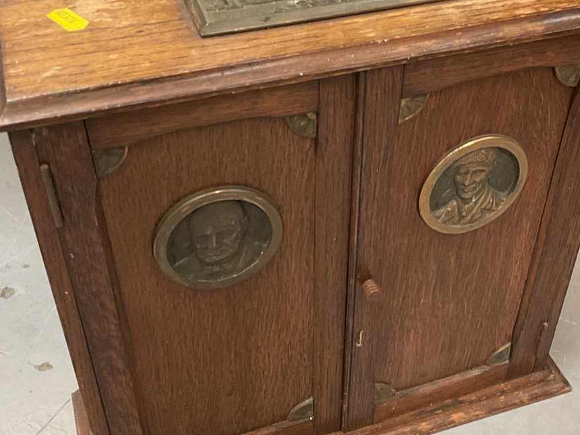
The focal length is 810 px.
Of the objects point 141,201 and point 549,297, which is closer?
point 141,201

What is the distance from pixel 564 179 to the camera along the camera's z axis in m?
1.30

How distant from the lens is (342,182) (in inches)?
45.7

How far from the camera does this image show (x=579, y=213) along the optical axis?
53.7 inches

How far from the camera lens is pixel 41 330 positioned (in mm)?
1806

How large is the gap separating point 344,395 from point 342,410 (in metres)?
0.04

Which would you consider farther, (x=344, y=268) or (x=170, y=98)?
(x=344, y=268)

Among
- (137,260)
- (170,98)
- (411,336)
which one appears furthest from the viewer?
(411,336)

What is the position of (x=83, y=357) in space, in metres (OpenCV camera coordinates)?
(-0.30, 0.21, 1.21)

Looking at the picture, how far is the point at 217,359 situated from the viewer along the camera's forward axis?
52.0 inches

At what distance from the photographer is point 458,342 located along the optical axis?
4.93 ft

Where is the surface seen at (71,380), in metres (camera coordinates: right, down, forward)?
(-0.45, 0.34, 1.71)

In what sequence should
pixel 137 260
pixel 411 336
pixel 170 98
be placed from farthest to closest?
pixel 411 336
pixel 137 260
pixel 170 98

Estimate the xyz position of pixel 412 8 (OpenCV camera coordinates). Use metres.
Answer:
(0.17, -0.29, 1.11)

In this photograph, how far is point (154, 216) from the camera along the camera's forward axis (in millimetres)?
1100

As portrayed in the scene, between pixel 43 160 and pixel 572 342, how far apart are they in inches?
48.8

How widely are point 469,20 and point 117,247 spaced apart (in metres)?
0.57

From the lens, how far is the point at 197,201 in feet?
3.58

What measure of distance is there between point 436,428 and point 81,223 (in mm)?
862

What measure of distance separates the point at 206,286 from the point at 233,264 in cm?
5

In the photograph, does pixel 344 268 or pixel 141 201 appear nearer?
pixel 141 201

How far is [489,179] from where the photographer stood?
1.25 meters

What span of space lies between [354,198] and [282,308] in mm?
233
